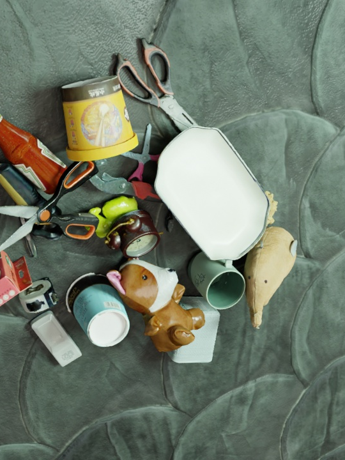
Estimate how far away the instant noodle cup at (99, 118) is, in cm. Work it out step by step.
Endpoints: (90, 79), (104, 158)
True size ≈ 13.1 cm
Apparent size = √((104 - 90)² + (158 - 79)²) = 80 px
Focal length ≈ 590 px
Distance = focal length · true size / apparent size = 590 · 13.1 / 80 = 96.6 cm
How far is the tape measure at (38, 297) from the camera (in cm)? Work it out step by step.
Endpoints: (20, 304), (54, 290)
True size ≈ 6.7 cm
Apparent size = √((54 - 20)² + (304 - 290)²) = 37 px
Distance = focal length · true size / apparent size = 590 · 6.7 / 37 = 106.8 cm
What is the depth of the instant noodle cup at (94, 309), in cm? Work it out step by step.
Endpoints: (76, 279), (121, 341)
True size ≈ 14.3 cm
Apparent size = √((121 - 76)² + (341 - 279)²) = 77 px
Distance = focal length · true size / apparent size = 590 · 14.3 / 77 = 109.6 cm
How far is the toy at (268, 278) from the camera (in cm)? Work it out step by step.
Endpoints: (296, 240), (251, 322)
True size ≈ 18.2 cm
Apparent size = √((296 - 251)² + (322 - 240)²) = 94 px
Distance = focal length · true size / apparent size = 590 · 18.2 / 94 = 114.2 cm
